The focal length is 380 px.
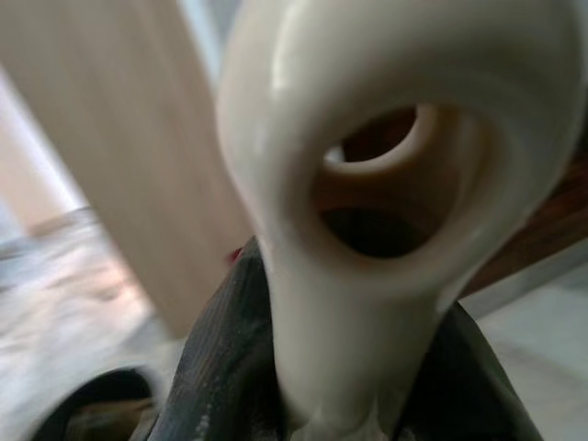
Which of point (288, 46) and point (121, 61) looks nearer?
point (288, 46)

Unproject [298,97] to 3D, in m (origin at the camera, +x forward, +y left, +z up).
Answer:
(0.050, 0.000, 0.016)

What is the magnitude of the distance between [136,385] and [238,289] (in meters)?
0.861

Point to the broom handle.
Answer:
(367, 183)

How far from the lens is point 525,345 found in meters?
0.846

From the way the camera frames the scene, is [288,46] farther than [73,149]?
No

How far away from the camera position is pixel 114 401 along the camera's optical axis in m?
0.800

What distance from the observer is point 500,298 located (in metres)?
0.923

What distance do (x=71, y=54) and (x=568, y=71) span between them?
39.83 inches

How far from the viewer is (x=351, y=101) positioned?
5.0 centimetres

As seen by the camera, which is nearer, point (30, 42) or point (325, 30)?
point (325, 30)

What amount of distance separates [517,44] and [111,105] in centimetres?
98.4

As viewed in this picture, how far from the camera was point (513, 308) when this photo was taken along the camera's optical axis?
926mm

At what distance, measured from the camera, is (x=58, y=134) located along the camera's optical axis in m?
0.871

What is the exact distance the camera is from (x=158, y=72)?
0.878 m

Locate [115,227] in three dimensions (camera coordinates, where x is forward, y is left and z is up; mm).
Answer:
(983, 482, -22)

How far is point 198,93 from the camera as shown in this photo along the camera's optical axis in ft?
3.011

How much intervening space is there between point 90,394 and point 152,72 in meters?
0.731
